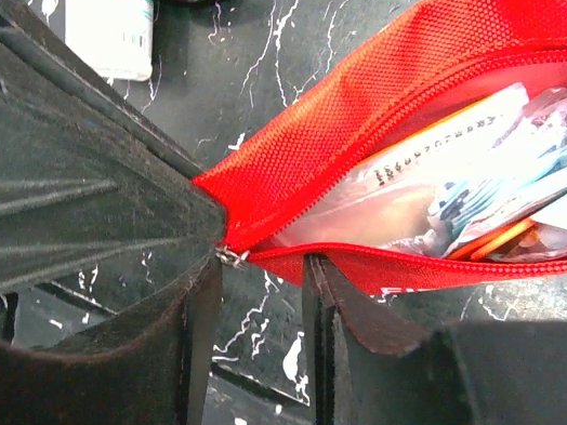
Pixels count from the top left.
1. Roughly how far is the surface at x=226, y=177 from the surface at x=411, y=164 in the actual scene?
A) 111 millimeters B) 59 millimeters
B
2. distance the surface at x=444, y=301 and the surface at x=543, y=45
A) 139 millimeters B) 346 millimeters C) 219 millimeters
A
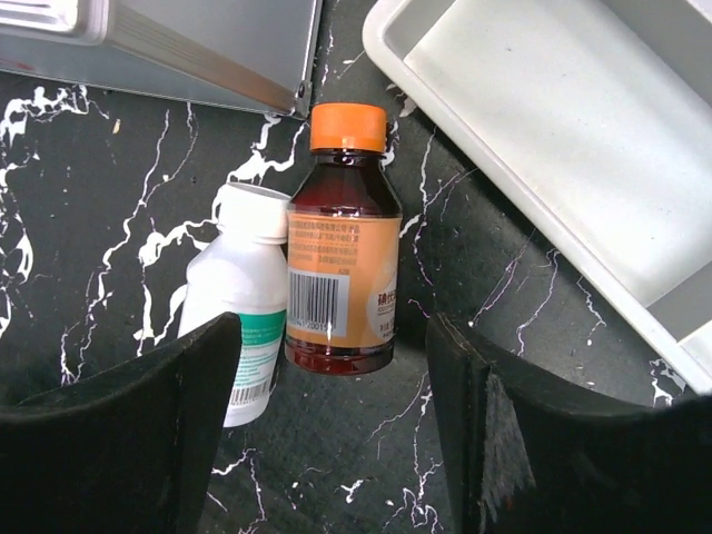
3. Roughly how far is the surface at x=88, y=500 from the surface at x=46, y=315 in the actual scene?
A) 237 millimeters B) 119 millimeters
A
4. distance the surface at x=389, y=65 and the surface at x=461, y=19
A) 67 millimeters B) 46 millimeters C) 98 millimeters D) 31 millimeters
B
